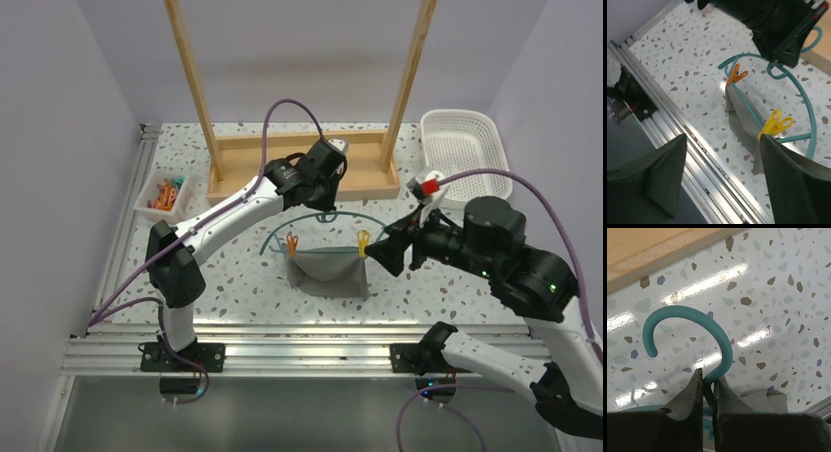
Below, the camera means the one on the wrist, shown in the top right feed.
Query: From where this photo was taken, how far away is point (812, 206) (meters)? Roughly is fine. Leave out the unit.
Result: 0.06
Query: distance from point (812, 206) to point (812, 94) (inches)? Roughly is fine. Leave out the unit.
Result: 19
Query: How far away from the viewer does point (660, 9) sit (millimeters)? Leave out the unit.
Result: 776
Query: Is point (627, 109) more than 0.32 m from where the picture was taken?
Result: Yes
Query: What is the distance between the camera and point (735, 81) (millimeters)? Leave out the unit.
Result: 421
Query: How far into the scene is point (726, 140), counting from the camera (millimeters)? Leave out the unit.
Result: 512
